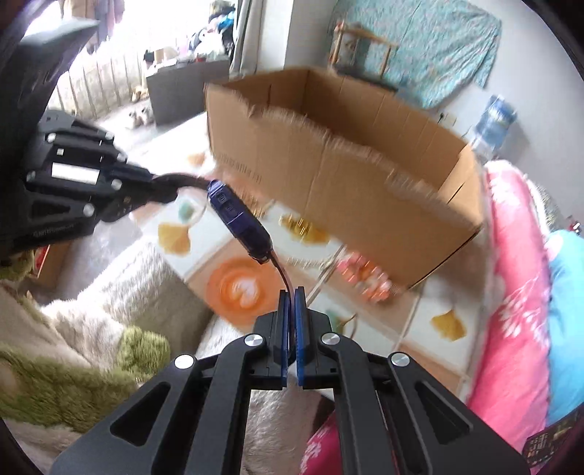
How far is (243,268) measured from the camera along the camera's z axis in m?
0.21

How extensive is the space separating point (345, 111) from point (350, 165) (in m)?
0.27

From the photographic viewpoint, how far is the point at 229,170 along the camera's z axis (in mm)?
284

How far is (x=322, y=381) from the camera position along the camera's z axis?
6.8cm

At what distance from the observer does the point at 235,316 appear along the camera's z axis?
0.606ft

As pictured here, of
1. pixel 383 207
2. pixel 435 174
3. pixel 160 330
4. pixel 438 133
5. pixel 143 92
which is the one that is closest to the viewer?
pixel 383 207

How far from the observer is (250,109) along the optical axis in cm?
18.3

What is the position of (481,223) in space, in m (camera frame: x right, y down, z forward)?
(0.146, -0.014, 0.123)

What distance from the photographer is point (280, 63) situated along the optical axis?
4.305 feet

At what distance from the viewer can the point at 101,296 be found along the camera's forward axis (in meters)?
0.18

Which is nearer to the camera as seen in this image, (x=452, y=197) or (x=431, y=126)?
(x=452, y=197)

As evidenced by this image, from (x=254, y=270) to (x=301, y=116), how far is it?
0.33 metres

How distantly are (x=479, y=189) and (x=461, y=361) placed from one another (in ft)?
0.61

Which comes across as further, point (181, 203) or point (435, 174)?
point (435, 174)

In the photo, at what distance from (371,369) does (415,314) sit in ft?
0.57

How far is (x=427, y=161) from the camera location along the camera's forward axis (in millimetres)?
318

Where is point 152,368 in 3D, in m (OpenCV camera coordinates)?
(-0.126, 0.117, 0.154)
